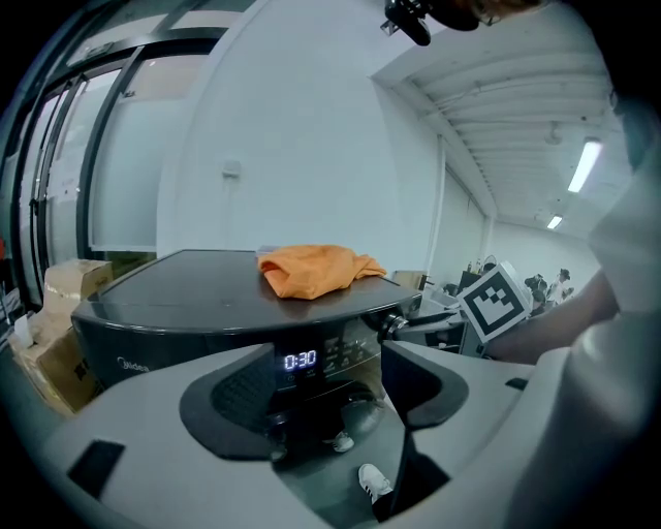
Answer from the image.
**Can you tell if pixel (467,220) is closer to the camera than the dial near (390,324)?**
no

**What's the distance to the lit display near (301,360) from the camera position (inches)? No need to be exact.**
7

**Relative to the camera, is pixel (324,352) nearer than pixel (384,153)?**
yes

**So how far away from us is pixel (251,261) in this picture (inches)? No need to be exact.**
16

